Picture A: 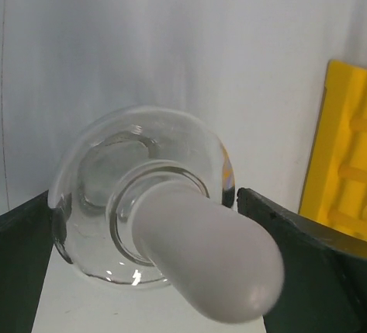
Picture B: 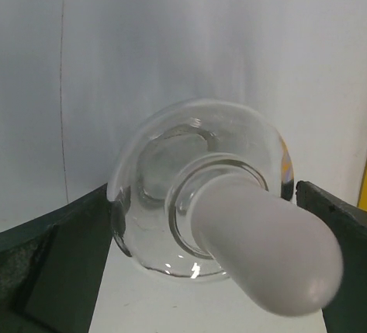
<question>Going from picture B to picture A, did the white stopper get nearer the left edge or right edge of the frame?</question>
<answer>Left edge.</answer>
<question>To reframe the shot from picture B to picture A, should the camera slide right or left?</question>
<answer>Right.</answer>
